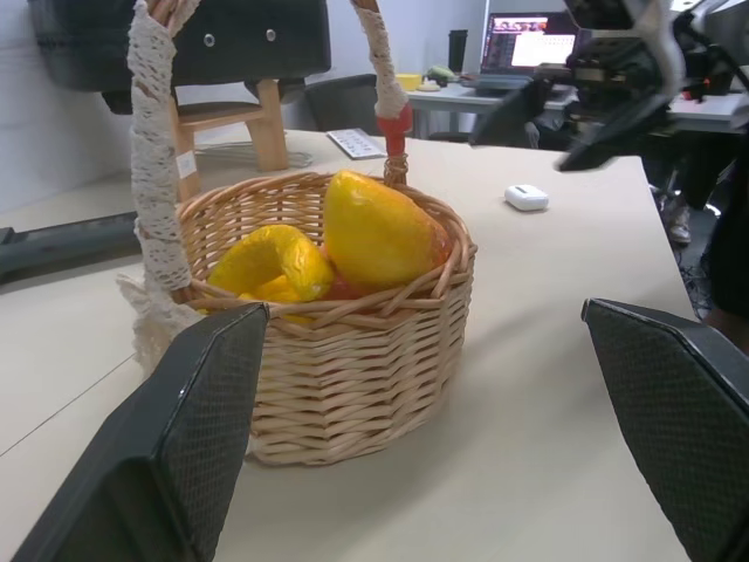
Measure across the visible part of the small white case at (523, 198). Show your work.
Actual size ≈ 5.1 cm
Endpoints: (506, 198), (548, 198)
Size in pixels = 548 − 506 = 42 px
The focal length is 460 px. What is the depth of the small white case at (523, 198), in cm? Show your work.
Depth = focal length × actual size / size in pixels = 460 × 5.1 / 42 = 55.9 cm
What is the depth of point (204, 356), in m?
0.07
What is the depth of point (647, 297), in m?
0.42
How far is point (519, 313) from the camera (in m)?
0.36
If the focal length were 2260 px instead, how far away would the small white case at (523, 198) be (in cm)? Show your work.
Depth = focal length × actual size / size in pixels = 2260 × 5.1 / 42 = 274.4 cm
